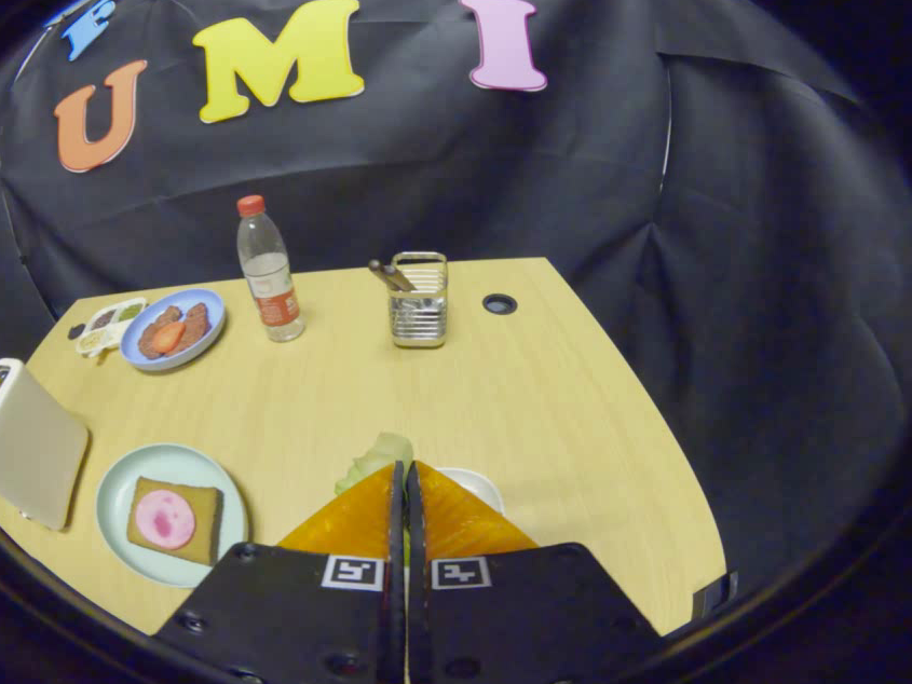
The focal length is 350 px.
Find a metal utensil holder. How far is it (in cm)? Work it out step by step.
Position in the image: (414, 305)
Edges: (389, 299), (446, 299)
Size in pixels = 446 - 389 = 57 px
Actual size ≈ 7.6 cm
Depth = focal length × actual size / size in pixels = 350 × 7.6 / 57 = 46.7 cm
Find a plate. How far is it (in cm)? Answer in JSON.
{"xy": [169, 462], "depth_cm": 27.6}
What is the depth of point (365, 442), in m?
0.340
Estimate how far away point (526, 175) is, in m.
0.682
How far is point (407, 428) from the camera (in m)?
0.357
